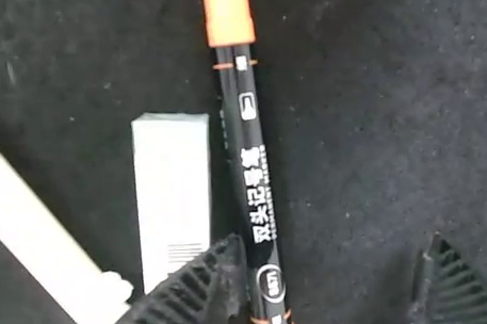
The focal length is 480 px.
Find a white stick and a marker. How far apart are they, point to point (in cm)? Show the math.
White stick: at (26, 228), depth ≈ 12.4 cm
Marker: at (250, 184), depth ≈ 12.5 cm
Difference in the image plane ≈ 5.8 cm
Depth difference = 12.5 - 12.4 = 0.1 cm
Straight-line distance = sqrt(difference in the image plane^2 + depth difference^2) = sqrt(5.8^2 + 0.1^2) = 5.8 cm
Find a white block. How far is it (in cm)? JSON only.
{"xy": [172, 196], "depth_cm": 12.3}
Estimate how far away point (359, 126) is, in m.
0.128
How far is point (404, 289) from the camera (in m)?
0.143
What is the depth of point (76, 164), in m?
0.123
